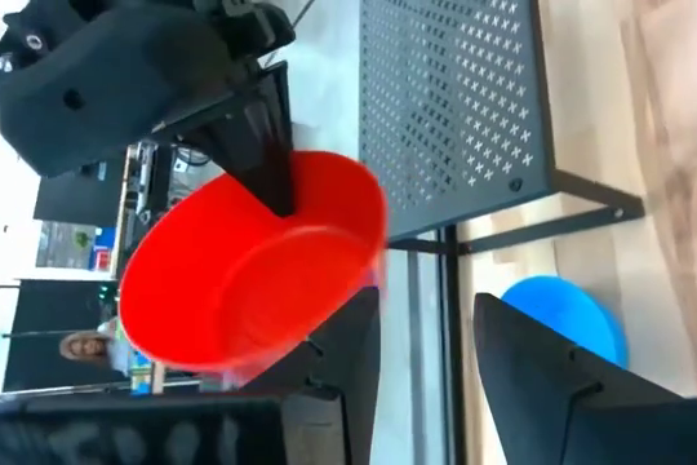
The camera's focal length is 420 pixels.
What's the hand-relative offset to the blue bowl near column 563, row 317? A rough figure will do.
Go 14 centimeters to the right, 14 centimeters down and 23 centimeters forward.
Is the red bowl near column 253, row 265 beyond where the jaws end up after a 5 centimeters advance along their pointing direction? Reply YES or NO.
YES
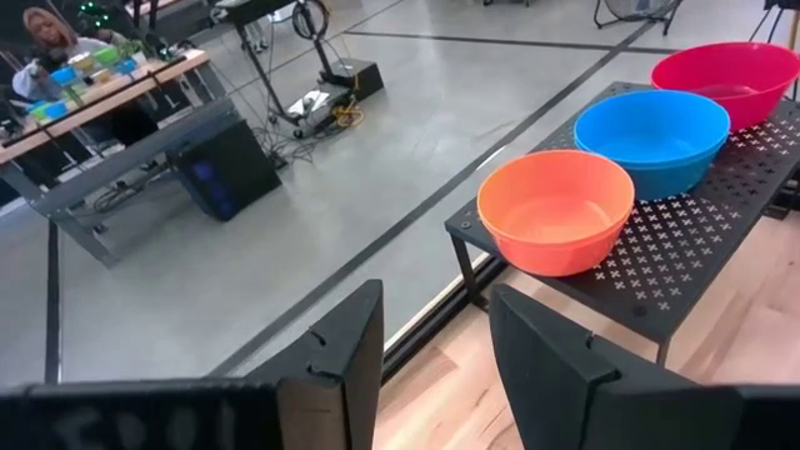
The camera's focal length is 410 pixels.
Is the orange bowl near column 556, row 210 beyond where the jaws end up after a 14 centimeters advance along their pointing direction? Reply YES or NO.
YES
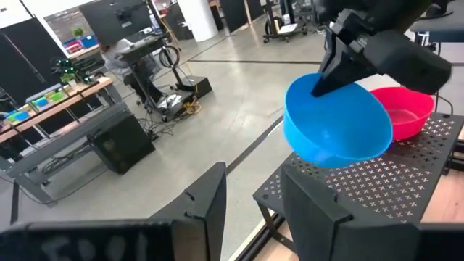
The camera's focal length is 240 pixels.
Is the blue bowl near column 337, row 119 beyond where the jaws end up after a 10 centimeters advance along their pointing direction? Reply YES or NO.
YES
